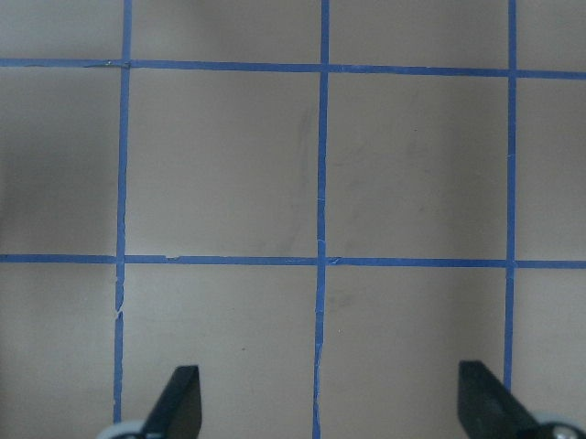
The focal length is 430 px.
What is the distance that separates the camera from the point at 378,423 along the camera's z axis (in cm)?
52.6

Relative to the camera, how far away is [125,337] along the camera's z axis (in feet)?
1.691

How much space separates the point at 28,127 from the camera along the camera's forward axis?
511mm

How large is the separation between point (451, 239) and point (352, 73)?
0.239m

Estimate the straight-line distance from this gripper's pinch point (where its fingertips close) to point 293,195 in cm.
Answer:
37.2

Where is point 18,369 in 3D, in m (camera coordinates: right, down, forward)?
(-0.333, 0.179, 0.510)

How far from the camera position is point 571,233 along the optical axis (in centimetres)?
53.2

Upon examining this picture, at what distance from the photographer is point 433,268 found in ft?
1.731

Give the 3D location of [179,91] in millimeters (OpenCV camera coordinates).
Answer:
(-140, -157, 517)

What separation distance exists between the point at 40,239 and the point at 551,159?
0.636 m

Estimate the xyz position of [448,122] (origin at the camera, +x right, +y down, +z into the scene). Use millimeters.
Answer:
(191, -123, 527)

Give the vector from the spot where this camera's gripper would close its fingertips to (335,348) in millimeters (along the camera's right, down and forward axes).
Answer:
(39, 100, 364)

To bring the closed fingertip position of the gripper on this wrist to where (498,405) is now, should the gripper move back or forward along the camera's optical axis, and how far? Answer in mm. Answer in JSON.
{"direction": "back", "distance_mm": 45}

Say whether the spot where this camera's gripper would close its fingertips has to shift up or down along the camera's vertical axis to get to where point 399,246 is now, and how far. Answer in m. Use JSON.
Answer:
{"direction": "up", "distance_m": 0.026}

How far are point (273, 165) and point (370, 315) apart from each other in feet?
0.726

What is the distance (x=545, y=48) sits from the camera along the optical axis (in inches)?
20.86

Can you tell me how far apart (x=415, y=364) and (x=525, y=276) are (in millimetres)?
176

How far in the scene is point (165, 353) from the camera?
51.7 centimetres

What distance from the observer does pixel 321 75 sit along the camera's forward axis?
20.55 inches

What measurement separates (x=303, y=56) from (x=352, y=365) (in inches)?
15.18

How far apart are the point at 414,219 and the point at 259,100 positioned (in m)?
0.241

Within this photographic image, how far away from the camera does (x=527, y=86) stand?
1.738 feet
